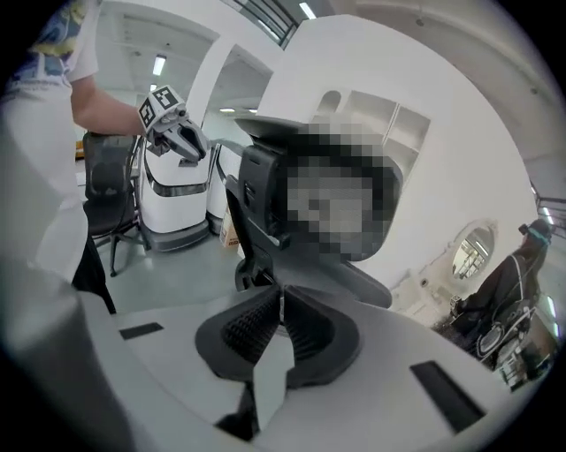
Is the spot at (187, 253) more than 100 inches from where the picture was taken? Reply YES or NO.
NO
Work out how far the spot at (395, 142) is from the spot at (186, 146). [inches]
around 49.9 inches
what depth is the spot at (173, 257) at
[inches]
around 39.9 inches
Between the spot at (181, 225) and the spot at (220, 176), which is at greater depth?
the spot at (220, 176)
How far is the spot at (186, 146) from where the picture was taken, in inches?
around 9.2 inches
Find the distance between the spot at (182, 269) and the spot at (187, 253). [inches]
around 7.5 inches
